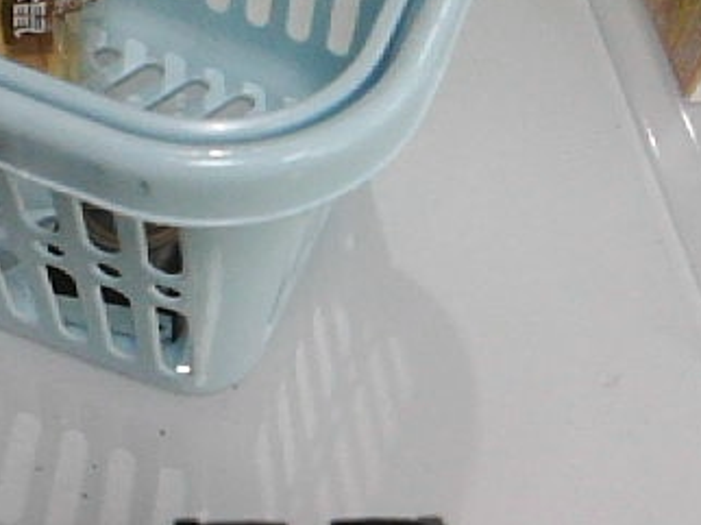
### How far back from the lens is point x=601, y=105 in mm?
513 millimeters.

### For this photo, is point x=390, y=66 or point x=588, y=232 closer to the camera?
Point x=390, y=66.

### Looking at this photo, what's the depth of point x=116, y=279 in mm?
323 millimeters.

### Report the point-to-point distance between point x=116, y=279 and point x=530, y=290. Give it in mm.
194 millimeters.

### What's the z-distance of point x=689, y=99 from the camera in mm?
513 millimeters.

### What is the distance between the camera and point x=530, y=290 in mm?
450 millimeters.

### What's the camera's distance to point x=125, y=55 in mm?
483 millimeters.

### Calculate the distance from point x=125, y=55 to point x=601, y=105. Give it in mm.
221 millimeters.

